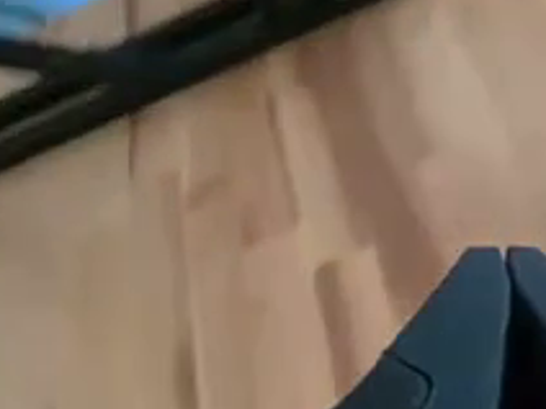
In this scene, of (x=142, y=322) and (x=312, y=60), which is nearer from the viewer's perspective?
(x=142, y=322)

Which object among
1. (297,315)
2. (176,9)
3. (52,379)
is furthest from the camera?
(176,9)

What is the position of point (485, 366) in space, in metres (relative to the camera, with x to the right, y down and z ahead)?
(0.018, 0.014, 0.072)

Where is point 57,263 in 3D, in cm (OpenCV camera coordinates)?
(-15.7, 4.3, 67.7)

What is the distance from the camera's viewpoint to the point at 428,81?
0.609 metres

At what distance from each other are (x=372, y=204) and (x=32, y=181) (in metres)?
0.321

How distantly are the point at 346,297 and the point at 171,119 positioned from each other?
0.841 ft

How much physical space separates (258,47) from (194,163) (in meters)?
0.117

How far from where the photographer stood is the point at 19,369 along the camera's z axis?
24.86 inches

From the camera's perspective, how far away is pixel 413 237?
53.9 cm

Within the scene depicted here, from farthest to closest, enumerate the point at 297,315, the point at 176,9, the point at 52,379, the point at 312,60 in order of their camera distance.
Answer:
1. the point at 176,9
2. the point at 312,60
3. the point at 52,379
4. the point at 297,315

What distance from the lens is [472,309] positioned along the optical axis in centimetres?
8.4

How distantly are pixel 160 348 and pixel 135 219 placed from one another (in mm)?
122

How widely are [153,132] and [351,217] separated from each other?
219 millimetres

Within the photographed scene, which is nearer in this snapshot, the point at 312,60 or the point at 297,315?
the point at 297,315

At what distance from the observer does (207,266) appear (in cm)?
60.6

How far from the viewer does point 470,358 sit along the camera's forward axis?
7.3 centimetres

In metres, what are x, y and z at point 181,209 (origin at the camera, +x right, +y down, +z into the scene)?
(-0.064, 0.003, 0.650)

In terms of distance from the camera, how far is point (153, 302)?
611mm

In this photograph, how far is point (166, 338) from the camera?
58.7 cm

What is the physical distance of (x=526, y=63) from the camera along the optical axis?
57.7 cm

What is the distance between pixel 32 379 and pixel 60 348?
0.087 ft

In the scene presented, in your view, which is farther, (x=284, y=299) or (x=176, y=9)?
(x=176, y=9)
